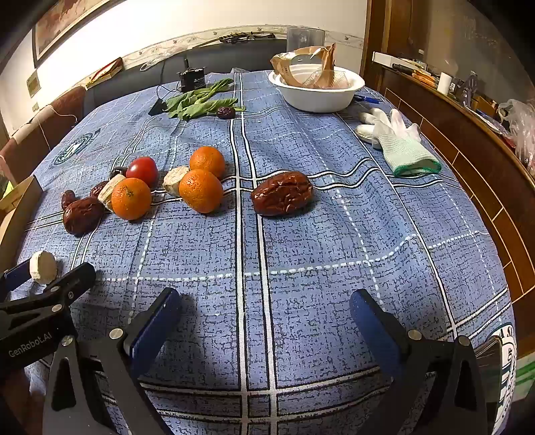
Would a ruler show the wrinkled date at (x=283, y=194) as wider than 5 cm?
no

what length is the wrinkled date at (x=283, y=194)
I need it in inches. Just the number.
1.7

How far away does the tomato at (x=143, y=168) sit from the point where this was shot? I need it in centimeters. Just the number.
16.0

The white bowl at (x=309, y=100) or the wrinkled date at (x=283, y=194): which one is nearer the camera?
wrinkled date

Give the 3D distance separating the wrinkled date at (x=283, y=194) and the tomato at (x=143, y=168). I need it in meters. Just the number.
0.130

